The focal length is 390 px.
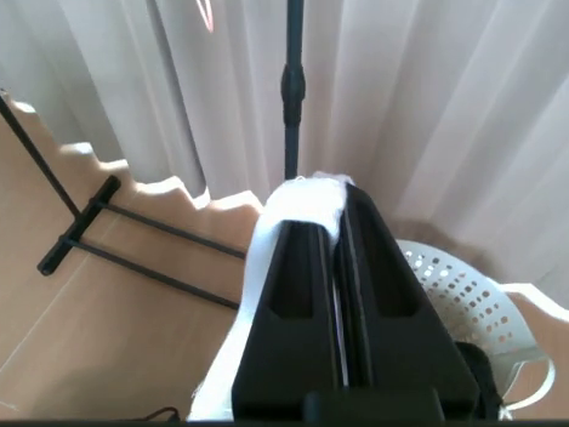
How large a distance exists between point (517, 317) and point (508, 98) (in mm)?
483

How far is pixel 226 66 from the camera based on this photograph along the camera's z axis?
0.940 metres

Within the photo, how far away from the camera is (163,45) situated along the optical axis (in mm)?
917

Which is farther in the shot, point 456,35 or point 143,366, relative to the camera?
point 143,366

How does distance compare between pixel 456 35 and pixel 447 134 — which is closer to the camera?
pixel 456 35

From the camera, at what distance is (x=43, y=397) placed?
1.084 metres

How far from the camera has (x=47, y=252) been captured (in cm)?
131.6

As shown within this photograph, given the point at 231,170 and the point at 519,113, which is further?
the point at 231,170

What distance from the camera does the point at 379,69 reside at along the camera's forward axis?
2.705ft

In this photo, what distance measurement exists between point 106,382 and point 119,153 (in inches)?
30.87

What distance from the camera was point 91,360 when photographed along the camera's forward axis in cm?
113.3

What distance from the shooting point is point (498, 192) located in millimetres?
885

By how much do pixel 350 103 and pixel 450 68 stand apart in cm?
22.7

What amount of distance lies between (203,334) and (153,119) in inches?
25.90

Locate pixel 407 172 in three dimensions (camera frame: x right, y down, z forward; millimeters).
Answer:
(308, -102, 982)

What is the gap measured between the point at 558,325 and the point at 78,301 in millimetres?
1482

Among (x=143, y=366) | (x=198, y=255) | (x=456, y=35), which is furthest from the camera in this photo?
(x=198, y=255)

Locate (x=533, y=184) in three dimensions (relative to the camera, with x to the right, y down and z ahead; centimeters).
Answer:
(54.0, -6.2, 83.4)

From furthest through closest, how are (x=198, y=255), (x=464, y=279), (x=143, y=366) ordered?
(x=198, y=255), (x=143, y=366), (x=464, y=279)

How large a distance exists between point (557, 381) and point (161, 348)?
3.744ft

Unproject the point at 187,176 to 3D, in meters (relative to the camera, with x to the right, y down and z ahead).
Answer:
(-0.315, -0.122, 1.308)

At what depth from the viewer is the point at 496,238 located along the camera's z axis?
1.022 m

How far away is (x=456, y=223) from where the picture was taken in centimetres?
104.3
